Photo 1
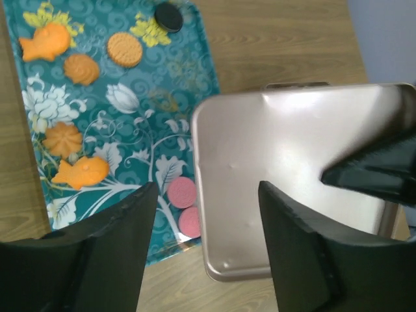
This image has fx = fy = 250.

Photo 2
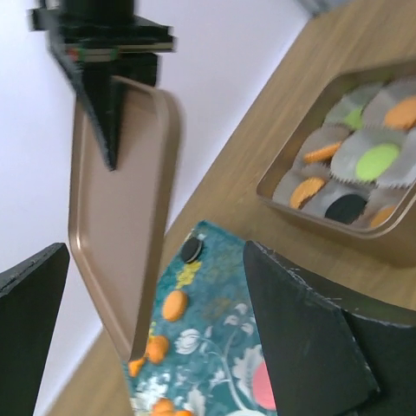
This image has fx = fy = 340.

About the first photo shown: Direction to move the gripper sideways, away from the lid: left.
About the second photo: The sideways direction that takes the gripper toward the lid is left.
